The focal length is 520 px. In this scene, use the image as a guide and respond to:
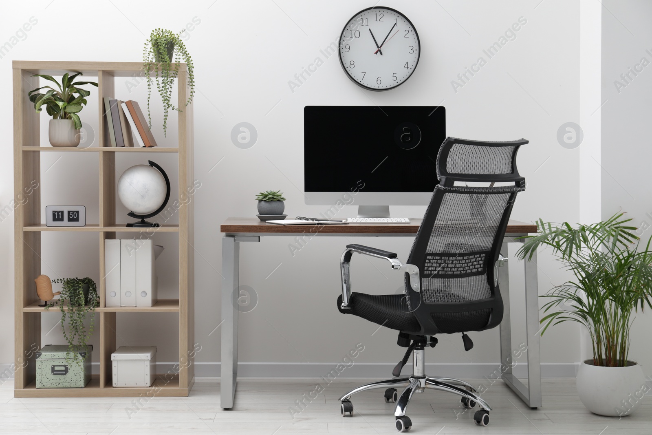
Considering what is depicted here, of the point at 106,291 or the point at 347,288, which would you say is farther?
the point at 106,291

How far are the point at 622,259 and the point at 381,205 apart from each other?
119cm

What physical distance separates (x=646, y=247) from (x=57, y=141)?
3.22 m

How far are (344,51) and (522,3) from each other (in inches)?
43.5

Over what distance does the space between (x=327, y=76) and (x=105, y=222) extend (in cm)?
150

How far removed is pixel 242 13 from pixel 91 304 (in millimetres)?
1844

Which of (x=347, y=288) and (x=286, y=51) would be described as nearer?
(x=347, y=288)

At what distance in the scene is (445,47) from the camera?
3125mm

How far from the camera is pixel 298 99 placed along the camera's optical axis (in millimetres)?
3107

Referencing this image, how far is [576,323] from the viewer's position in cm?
316

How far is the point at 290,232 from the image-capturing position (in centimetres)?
244

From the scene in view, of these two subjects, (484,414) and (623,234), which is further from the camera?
(623,234)

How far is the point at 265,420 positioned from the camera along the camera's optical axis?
8.06 ft

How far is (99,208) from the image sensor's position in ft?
9.06

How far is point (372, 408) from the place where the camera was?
262 centimetres

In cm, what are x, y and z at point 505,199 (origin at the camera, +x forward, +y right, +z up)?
(221, 75, 7)

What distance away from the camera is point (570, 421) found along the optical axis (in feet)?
8.09

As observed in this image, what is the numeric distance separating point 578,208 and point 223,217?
212 centimetres

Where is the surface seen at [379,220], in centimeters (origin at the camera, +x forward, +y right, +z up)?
(271, 28, -1)

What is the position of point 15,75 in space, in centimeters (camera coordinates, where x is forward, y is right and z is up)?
(267, -158, 72)

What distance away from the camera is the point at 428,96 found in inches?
123
